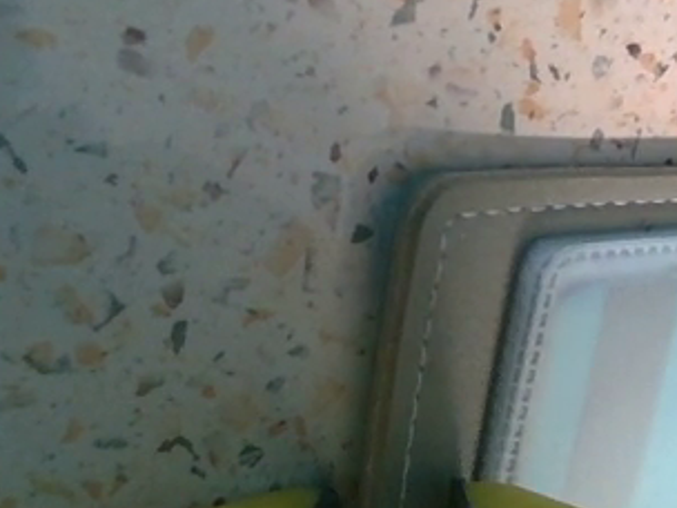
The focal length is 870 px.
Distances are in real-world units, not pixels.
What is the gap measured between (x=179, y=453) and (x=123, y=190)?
0.026 m

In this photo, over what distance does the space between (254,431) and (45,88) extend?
38mm

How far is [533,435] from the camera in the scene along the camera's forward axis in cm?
9.2

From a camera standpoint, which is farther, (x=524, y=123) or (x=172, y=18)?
(x=524, y=123)

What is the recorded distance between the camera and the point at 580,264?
0.086 m

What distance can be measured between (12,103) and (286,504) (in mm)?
44

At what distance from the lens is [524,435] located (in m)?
0.091

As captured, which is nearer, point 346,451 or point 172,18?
point 172,18

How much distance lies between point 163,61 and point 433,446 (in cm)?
4.7

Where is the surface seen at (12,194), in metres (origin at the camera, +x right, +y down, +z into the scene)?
(-0.024, -0.004, 0.066)

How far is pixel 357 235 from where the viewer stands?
0.082 m

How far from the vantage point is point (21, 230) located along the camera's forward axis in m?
0.067

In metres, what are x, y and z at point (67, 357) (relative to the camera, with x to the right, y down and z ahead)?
(-0.022, 0.008, 0.073)

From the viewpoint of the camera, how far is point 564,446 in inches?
3.73

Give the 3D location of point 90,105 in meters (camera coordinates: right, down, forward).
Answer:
(-0.019, -0.011, 0.066)

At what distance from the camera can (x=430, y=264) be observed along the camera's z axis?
8.1 cm

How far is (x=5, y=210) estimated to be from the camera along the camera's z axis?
66mm

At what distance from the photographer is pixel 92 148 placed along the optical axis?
6.7 centimetres
